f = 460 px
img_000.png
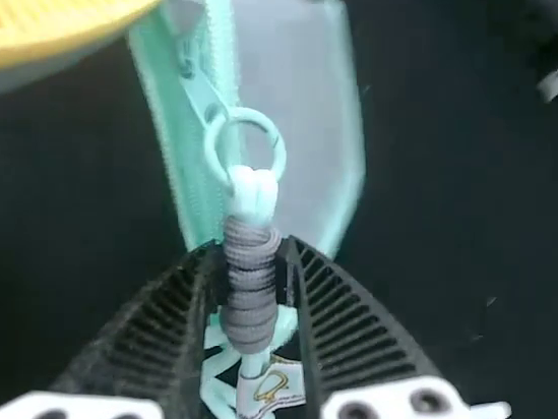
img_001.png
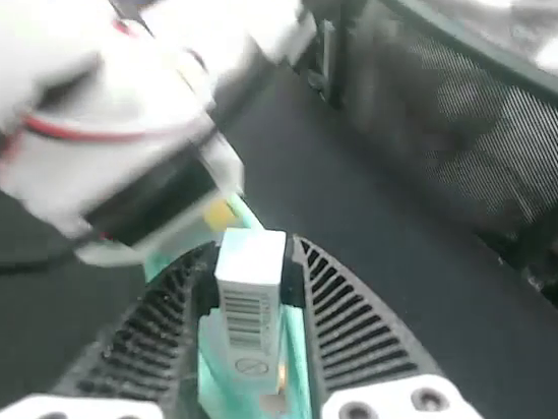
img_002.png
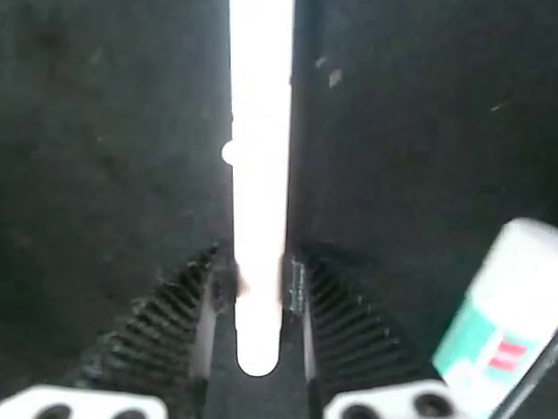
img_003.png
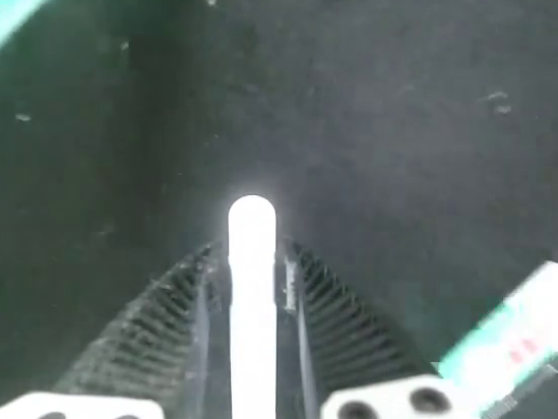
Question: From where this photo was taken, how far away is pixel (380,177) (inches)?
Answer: 5.6

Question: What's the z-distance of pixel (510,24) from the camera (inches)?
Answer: 5.0

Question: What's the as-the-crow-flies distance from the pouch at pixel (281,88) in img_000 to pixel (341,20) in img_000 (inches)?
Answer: 3.4

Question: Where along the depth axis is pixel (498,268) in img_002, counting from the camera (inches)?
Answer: 4.4

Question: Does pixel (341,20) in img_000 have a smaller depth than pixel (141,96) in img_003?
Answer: Nope.

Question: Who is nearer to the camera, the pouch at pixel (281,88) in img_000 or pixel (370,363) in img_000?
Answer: pixel (370,363) in img_000

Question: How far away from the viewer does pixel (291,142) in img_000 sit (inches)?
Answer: 12.6

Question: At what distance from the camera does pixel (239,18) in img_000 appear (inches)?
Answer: 12.7

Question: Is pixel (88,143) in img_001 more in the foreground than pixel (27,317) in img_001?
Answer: Yep.

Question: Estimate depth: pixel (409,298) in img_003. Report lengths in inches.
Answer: 5.9

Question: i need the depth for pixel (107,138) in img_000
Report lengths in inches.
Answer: 11.2

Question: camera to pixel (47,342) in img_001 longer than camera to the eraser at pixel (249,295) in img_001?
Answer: Yep.

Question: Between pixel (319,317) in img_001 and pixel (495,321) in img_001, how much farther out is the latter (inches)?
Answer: 11.4

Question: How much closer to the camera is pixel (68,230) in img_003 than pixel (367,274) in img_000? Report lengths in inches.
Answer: 6.6

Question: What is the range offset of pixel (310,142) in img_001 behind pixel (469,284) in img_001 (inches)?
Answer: 3.4

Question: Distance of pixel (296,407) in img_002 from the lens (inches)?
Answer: 6.1

